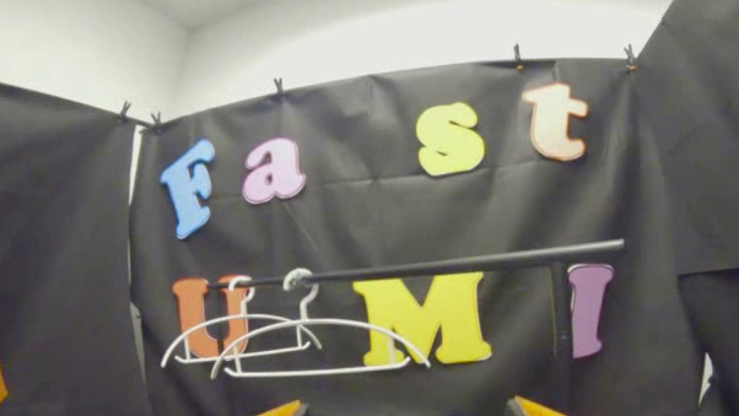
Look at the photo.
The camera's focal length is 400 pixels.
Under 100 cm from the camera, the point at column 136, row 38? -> No.
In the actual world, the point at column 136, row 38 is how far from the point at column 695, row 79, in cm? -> About 279 cm.
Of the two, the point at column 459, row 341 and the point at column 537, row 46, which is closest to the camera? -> The point at column 459, row 341.
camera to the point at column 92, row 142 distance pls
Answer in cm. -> About 121 cm.
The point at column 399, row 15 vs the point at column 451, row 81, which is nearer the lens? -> The point at column 451, row 81.
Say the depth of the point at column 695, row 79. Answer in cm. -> About 67 cm.
